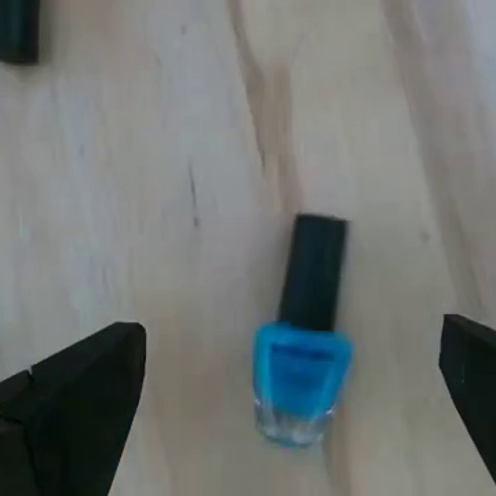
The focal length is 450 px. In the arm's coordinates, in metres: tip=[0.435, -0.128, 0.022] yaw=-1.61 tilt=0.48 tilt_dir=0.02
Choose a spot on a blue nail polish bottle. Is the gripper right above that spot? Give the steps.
Blue nail polish bottle: pixel (303, 350)
Where the gripper would land: (289, 328)
Gap right in the image ~ 0.004 m
Gap up in the image ~ -0.006 m
Image right, in the arm's axes = (cos(yaw), sin(yaw)) = (cos(-1.61), sin(-1.61)) = (-0.039, -0.999)
Image up, in the arm's axes = (-sin(yaw), cos(yaw)) = (0.999, -0.039)
Move = gap right * image right + gap up * image up = 0.004 * (-0.039, -0.999) + (-0.006) * (0.999, -0.039) = (-0.006, -0.004) m
New position = tip + move = (0.435, -0.128) + (-0.006, -0.004) = (0.429, -0.132) m
Length of the move = sqrt((-0.006)**2 + (-0.004)**2) = 0.007 m
Lined up (within 0.02 m)? 0.007 < 0.02, so yes
